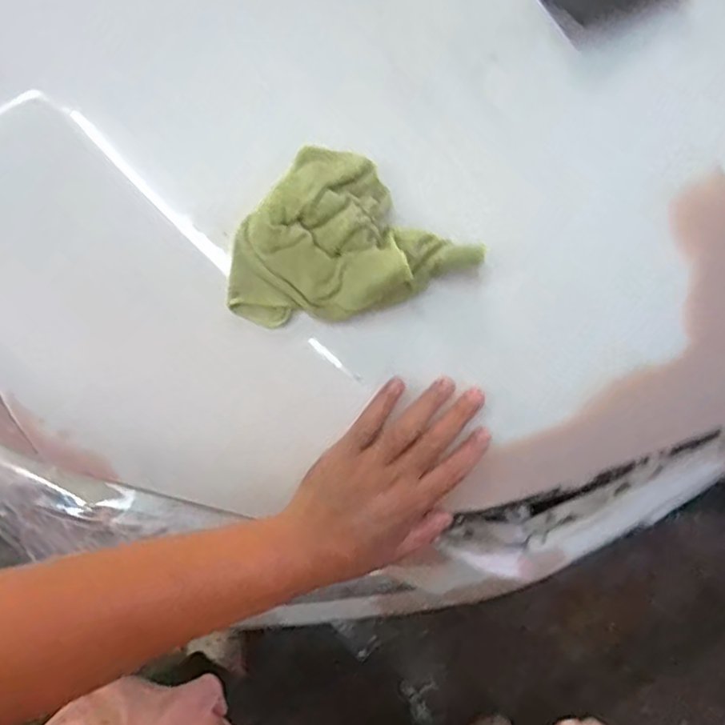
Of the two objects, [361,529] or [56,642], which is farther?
[361,529]

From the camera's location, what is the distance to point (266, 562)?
1.370 feet

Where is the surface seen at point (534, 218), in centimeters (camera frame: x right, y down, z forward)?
(14.4, -12.1, 52.8)

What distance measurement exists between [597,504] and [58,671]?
0.599m

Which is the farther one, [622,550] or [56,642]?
[622,550]

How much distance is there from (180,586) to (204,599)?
0.83 inches

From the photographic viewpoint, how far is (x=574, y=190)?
0.516m

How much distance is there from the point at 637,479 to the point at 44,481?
25.00 inches

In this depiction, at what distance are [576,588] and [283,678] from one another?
66.6 cm

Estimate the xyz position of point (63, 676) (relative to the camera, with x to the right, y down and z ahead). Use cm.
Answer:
(-16.3, 17.2, 34.4)

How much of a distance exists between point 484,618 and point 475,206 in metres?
1.056

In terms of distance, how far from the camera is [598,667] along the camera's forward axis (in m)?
1.353

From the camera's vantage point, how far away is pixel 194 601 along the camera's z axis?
0.392m

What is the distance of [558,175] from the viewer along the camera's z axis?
0.515 m

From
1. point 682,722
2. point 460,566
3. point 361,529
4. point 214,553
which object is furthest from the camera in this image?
point 682,722

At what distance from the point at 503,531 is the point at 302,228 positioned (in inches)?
16.64

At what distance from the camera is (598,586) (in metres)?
1.396

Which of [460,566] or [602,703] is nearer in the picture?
[460,566]

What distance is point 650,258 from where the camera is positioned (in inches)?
20.18

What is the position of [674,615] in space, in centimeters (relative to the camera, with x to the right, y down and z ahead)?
(68.8, 55.7, 138.2)

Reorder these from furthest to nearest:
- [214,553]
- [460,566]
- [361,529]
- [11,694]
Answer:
1. [460,566]
2. [361,529]
3. [214,553]
4. [11,694]

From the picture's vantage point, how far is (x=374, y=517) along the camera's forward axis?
459 millimetres

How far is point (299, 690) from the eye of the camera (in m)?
1.308
